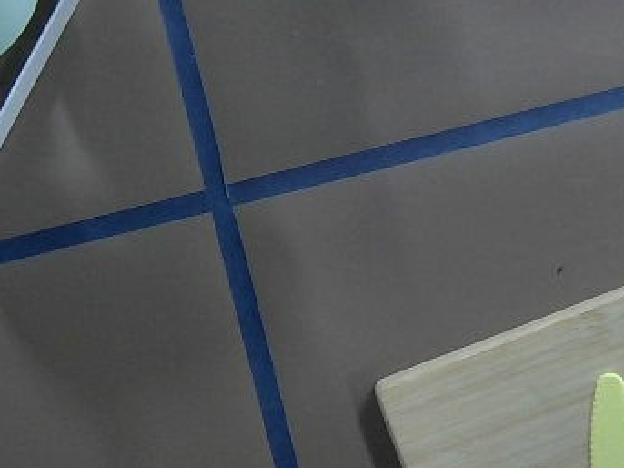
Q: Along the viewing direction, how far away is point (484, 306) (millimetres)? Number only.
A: 363
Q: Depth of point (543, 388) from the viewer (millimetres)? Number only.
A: 348
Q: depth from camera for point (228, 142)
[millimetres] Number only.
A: 371
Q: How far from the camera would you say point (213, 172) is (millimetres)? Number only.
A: 371
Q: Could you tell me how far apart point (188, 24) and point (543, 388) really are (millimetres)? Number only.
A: 218
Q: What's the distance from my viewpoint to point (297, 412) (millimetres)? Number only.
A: 366
